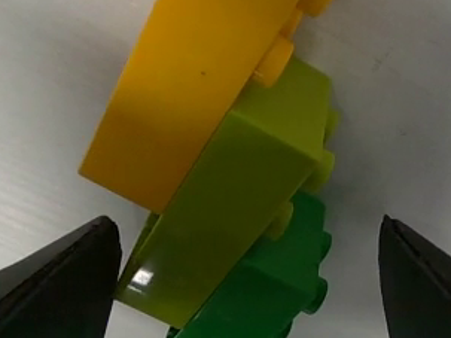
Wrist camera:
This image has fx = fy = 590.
Input: Starting at the yellow brick near (215, 26) in the picture, would you move down or up to reach the dark green brick near (259, 316)?
Options: down | up
Output: down
Input: Please state whether the lime brick near (244, 182) is down or up from the dark green brick near (259, 316) in the image frame.
Options: down | up
Output: up
Input: Based on the image, is the lime brick near (244, 182) less than 3.6 cm across?
Options: Yes | No
Output: Yes
